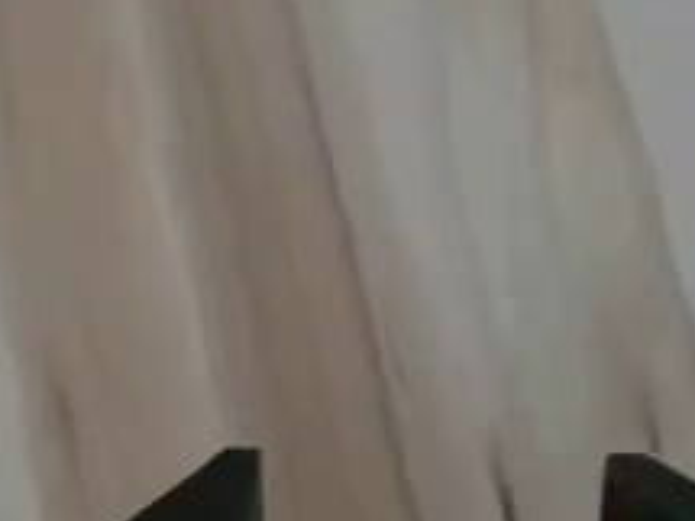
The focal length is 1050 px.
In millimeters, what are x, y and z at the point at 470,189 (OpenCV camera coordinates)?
(22, -12, 188)

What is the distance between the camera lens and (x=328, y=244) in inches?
7.73

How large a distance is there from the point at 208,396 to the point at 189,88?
6.1 cm

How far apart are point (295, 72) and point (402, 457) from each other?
7.5 centimetres

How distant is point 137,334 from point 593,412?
89 millimetres

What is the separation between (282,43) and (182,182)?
0.033 meters

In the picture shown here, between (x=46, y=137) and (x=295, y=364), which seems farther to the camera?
(x=46, y=137)

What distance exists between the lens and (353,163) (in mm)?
197

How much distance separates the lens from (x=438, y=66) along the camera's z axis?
0.193 meters

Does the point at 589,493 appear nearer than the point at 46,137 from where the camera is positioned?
Yes

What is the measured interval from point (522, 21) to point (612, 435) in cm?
7.4

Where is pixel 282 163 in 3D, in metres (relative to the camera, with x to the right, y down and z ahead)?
(-0.012, -0.018, 0.201)

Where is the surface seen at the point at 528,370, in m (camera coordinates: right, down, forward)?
(0.031, 0.019, 0.181)

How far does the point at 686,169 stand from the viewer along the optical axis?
0.176 m

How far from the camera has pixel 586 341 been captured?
0.585 feet

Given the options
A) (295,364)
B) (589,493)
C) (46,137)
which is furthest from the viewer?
(46,137)

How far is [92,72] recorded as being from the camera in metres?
0.219

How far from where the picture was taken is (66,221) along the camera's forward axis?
0.216 meters

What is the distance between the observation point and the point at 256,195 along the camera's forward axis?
20.2cm

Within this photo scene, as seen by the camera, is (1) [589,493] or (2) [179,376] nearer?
(1) [589,493]

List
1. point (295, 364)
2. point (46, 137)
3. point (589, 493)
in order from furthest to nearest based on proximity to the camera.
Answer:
point (46, 137)
point (295, 364)
point (589, 493)

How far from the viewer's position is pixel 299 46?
203 mm

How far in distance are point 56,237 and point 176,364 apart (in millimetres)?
39
